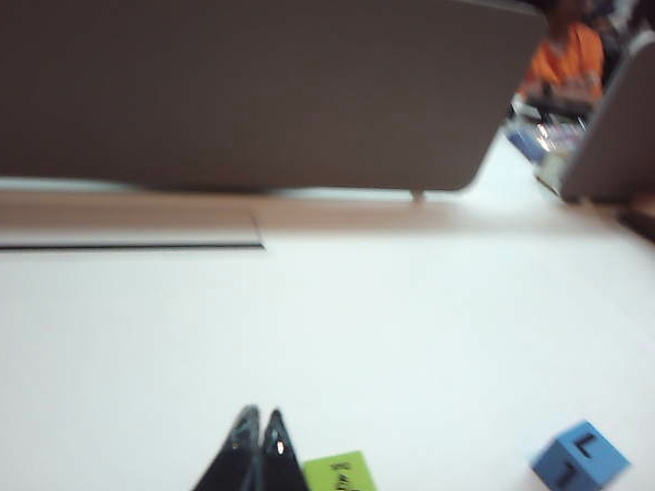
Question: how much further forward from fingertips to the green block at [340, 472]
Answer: around 18.0 cm

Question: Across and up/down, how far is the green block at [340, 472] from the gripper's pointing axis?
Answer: 2.8 cm to the right, then 26.9 cm down

